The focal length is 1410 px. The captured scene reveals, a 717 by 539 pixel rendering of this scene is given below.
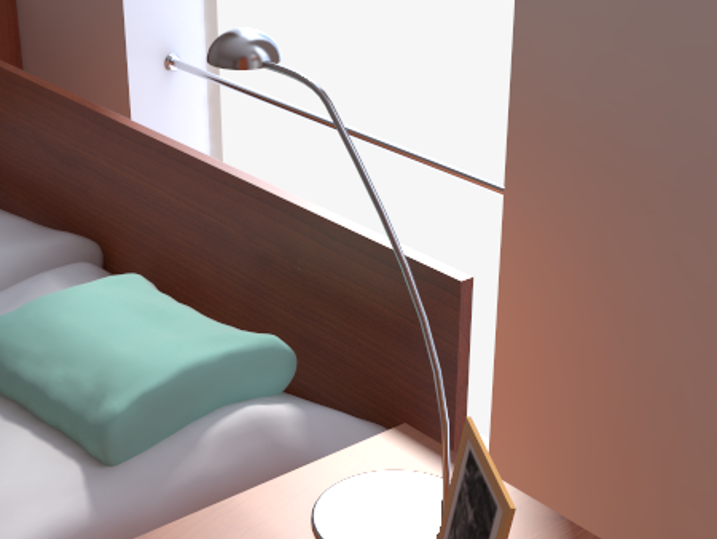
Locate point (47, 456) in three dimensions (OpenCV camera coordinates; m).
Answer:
(-0.33, 0.20, 1.46)

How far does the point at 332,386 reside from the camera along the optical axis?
5.67 feet

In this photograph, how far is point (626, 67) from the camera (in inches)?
61.9

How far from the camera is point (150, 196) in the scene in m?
1.95

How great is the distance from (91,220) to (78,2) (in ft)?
1.80

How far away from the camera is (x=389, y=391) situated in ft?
5.38

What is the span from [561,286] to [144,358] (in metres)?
0.53

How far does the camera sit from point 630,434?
1.71m

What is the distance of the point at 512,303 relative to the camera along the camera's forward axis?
181 centimetres

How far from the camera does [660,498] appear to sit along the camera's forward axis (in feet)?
5.58

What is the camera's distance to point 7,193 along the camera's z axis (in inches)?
91.5

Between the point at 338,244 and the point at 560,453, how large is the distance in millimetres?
426

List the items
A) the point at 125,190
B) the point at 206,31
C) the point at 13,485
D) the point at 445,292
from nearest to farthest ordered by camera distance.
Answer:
the point at 13,485, the point at 445,292, the point at 125,190, the point at 206,31

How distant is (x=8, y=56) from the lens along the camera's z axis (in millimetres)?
2692

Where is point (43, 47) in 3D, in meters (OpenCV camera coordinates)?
(-0.59, -0.41, 2.63)

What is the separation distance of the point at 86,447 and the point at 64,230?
0.80 m

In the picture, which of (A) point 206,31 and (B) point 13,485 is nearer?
(B) point 13,485

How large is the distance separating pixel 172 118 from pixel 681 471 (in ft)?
3.97

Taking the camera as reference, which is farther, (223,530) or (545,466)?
(545,466)

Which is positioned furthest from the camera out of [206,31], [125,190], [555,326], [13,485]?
[206,31]

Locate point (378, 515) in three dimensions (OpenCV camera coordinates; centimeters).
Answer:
(2, 23, 131)

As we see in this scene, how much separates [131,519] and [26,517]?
107mm

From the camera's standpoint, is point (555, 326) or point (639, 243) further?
point (555, 326)
